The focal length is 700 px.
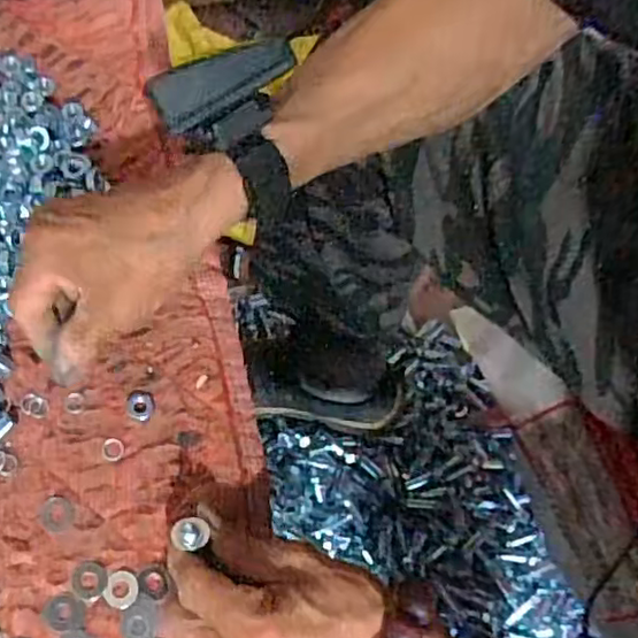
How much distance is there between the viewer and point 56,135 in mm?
498

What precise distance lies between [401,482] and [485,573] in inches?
5.18

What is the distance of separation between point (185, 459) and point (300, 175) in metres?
0.178

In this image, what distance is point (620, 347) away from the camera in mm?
552

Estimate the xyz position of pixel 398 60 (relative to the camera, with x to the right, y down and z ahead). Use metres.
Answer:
(0.034, -0.126, 0.395)

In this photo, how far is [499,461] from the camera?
87.1cm

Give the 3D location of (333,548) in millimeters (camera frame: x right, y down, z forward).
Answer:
(14, 262, 789)

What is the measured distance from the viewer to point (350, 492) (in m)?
0.822

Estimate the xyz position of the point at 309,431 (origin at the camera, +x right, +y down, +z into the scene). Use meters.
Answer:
(-0.016, 0.141, 0.860)

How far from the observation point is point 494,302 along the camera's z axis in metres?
0.563

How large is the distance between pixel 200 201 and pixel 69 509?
7.74 inches

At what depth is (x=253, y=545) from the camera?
1.211ft

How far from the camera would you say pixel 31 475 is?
40.0cm

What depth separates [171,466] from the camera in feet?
1.369

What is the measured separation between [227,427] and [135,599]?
120 mm

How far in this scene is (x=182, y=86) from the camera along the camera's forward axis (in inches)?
13.85
